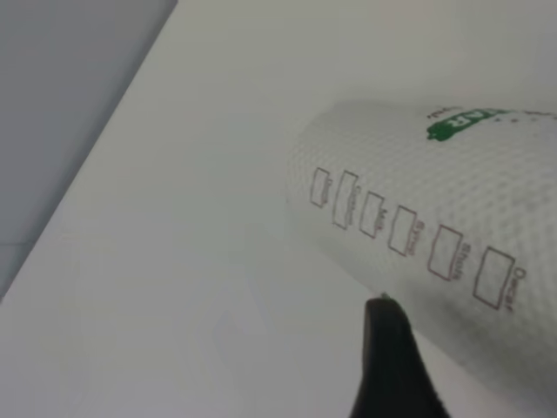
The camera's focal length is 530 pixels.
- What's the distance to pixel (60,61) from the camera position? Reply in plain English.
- The z-distance from the camera to pixel (60,61) is 37.5cm.
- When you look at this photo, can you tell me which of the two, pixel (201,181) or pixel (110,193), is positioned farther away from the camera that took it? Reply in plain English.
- Of pixel (201,181) and pixel (110,193), the more remote from the camera is pixel (110,193).
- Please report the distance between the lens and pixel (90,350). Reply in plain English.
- The depth of pixel (90,350) is 41.0cm.
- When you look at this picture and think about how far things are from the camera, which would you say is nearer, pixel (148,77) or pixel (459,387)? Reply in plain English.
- Depth-wise, of pixel (148,77) and pixel (459,387), the nearer is pixel (459,387).
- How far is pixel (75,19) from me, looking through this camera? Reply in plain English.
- The z-distance from the camera to pixel (75,19) is 35.5cm.
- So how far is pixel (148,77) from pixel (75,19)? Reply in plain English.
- The distance separating pixel (148,77) and pixel (75,19) is roughly 5.7cm.
